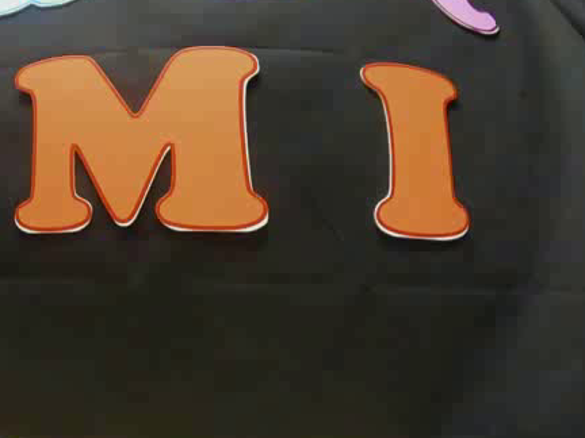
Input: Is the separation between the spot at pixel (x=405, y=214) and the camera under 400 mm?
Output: No.
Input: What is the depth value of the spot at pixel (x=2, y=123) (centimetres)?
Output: About 54.7 cm.
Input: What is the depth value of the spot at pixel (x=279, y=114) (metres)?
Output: About 0.617 m.
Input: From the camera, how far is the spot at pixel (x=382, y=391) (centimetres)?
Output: About 63.2 cm.
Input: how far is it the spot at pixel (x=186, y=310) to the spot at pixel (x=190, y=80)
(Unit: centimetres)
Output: About 37.7 cm.
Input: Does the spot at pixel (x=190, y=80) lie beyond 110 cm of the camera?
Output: No.
